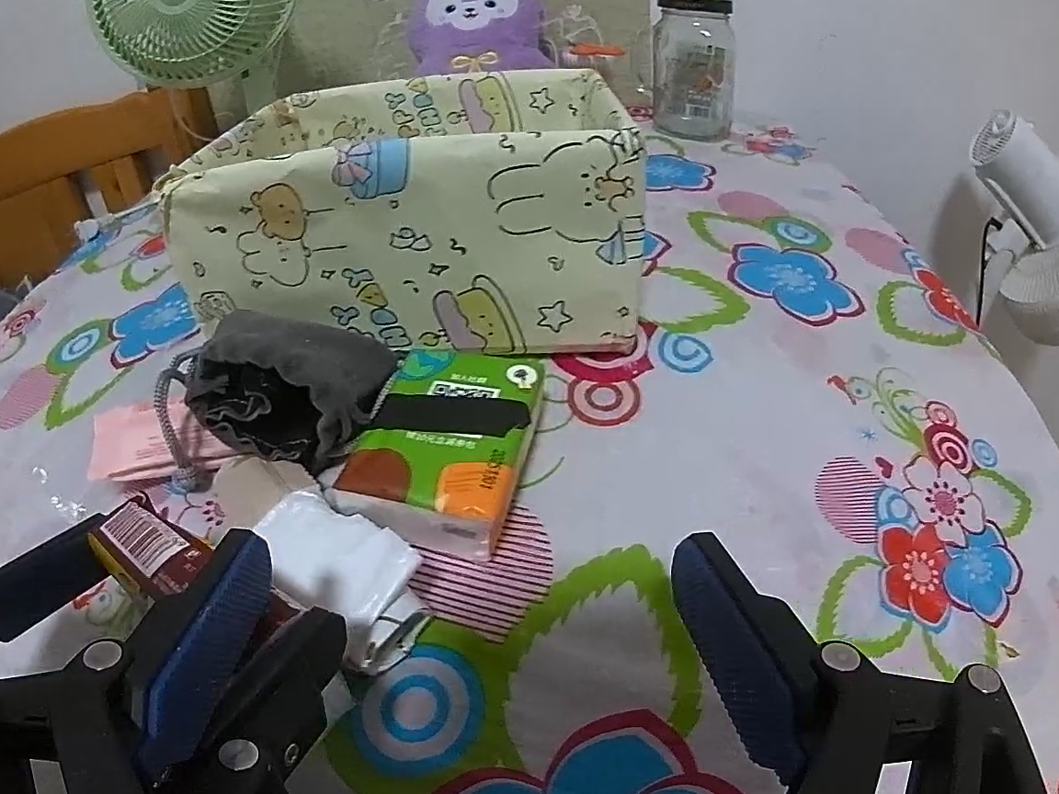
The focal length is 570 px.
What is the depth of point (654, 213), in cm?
34.8
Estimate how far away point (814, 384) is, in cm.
21.3
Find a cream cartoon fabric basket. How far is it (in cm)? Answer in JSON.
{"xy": [441, 209], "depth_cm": 19.5}
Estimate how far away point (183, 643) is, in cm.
7.2
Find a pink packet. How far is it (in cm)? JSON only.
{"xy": [130, 450], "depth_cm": 19.8}
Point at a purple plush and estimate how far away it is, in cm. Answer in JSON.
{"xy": [477, 18], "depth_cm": 46.1}
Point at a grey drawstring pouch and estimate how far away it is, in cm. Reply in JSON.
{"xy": [278, 388], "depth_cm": 18.7}
